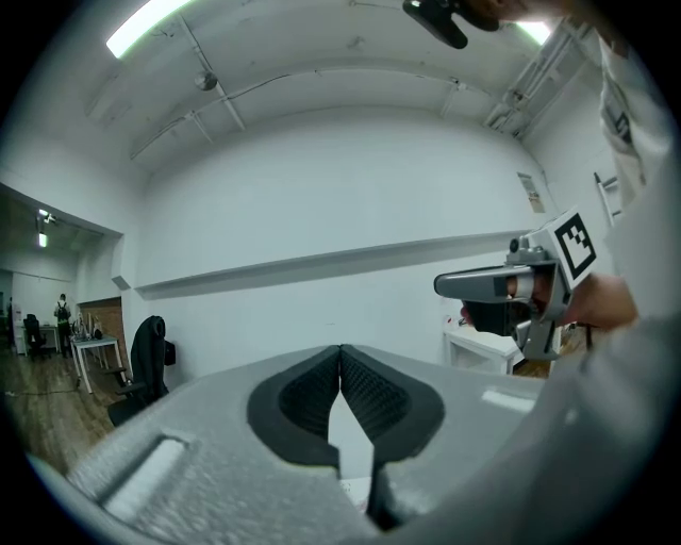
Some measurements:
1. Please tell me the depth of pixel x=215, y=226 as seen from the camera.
Depth: 1.136 m.
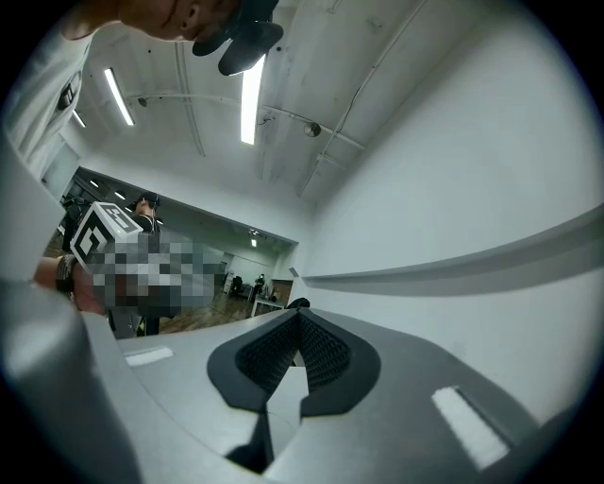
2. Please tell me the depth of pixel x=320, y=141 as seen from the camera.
Depth: 1.827 m.
